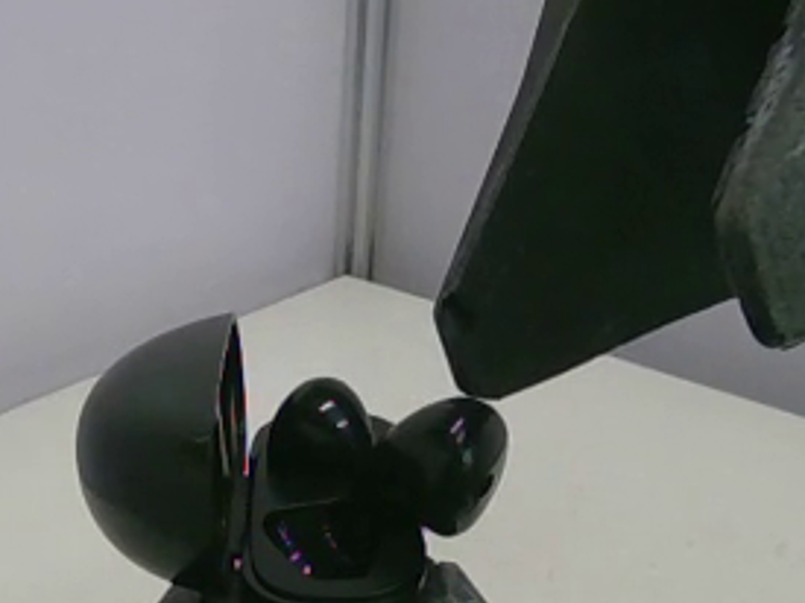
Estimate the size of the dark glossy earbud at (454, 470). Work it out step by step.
True size ≈ 1.3 cm
Edges: (405, 421), (488, 504)
Size in the image = √((488 - 405)² + (504 - 421)²) = 117 px
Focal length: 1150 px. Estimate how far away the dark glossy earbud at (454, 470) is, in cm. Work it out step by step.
Depth = focal length × true size / size in the image = 1150 × 1.3 / 117 = 12.8 cm
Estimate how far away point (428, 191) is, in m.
0.954
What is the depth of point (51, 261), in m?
0.755
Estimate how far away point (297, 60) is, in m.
0.878
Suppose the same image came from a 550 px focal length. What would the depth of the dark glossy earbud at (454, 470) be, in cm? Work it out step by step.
Depth = focal length × true size / size in the image = 550 × 1.3 / 117 = 6.1 cm
